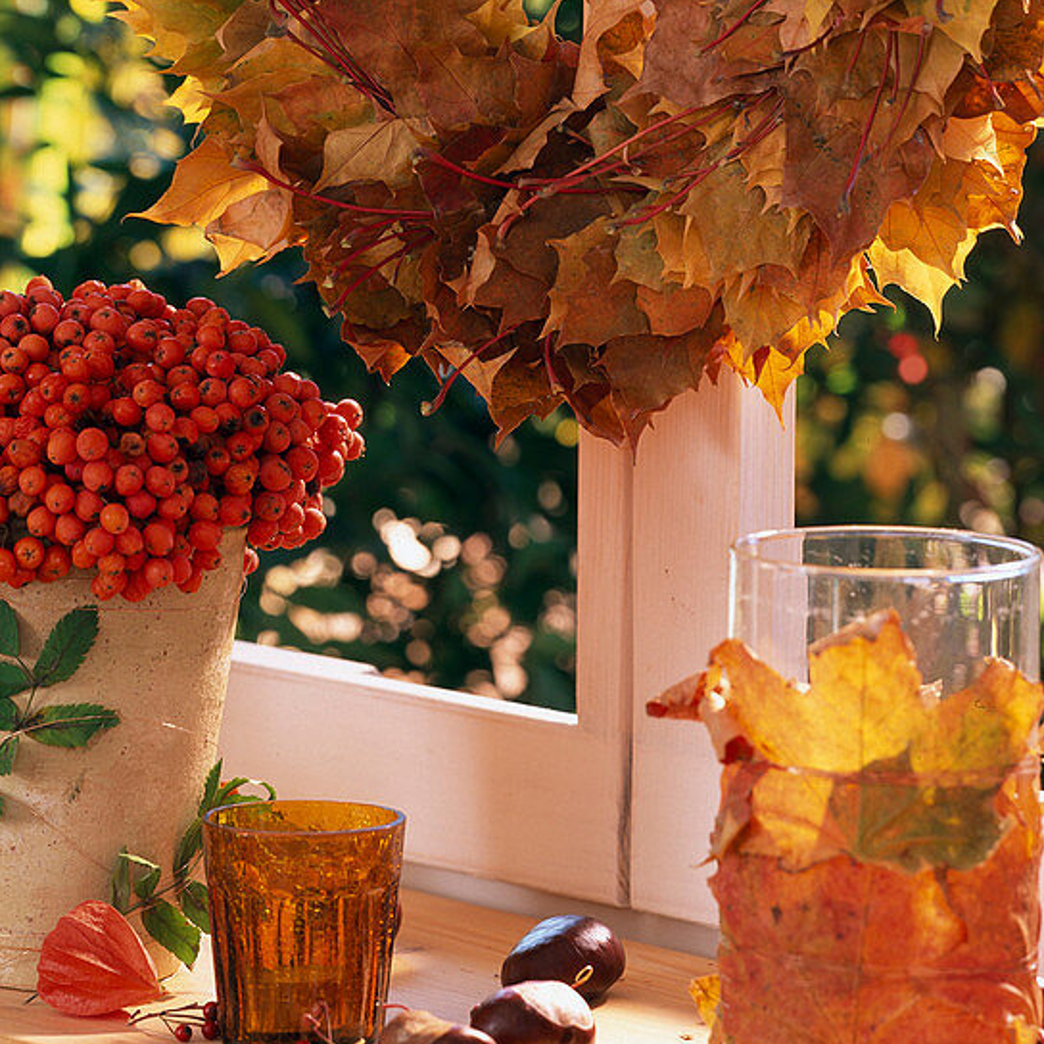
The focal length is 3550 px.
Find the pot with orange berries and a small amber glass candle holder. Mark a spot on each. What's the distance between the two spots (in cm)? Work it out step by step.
Pot with orange berries: pixel (73, 576), depth ≈ 107.1 cm
Small amber glass candle holder: pixel (304, 918), depth ≈ 101.4 cm
Offset in the image plane ≈ 11.5 cm
Depth offset = 107.1 - 101.4 = 5.7 cm
Distance = √(offset in the image plane² + depth offset²) = √(11.5² + 5.7²) = 12.8 cm
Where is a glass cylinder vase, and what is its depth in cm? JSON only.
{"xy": [879, 831], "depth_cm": 95.6}
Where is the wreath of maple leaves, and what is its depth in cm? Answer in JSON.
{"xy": [703, 71], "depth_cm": 103.9}
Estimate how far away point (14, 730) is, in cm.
107.3
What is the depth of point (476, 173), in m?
1.083
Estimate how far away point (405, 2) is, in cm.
107.9
